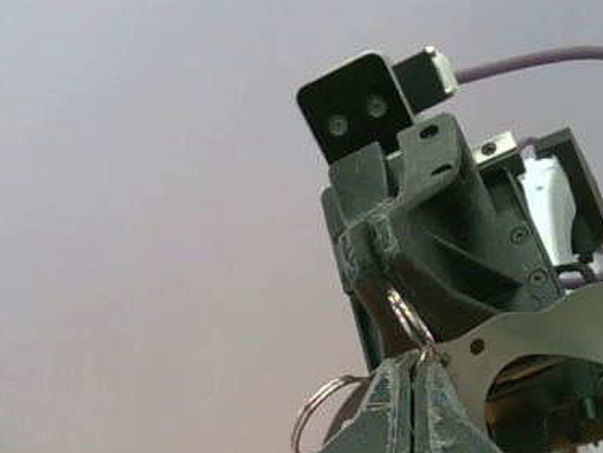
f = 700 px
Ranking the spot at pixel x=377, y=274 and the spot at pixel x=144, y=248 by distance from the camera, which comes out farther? The spot at pixel x=144, y=248.
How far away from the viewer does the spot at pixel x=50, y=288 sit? Approximately 88.5 centimetres.
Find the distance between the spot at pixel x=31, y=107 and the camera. Approximately 81.9 centimetres.
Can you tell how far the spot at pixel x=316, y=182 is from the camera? Approximately 80.4 centimetres.
